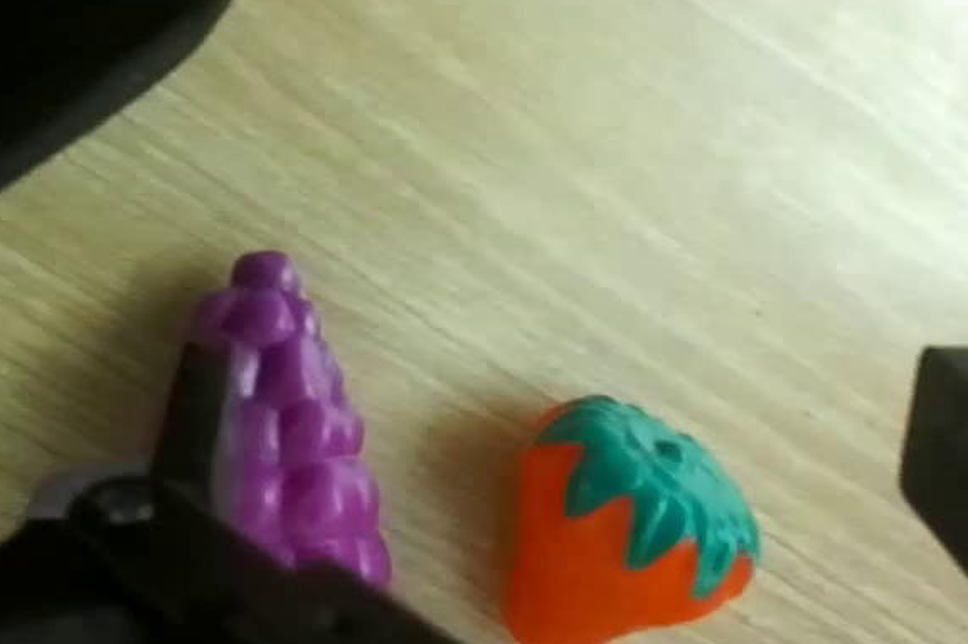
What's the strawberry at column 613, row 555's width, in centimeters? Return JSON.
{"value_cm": 4}
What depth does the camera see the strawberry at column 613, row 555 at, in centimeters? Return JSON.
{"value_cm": 21}
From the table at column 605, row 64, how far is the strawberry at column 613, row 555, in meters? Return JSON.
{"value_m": 0.10}
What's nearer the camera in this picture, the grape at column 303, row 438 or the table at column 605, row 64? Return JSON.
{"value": "grape"}
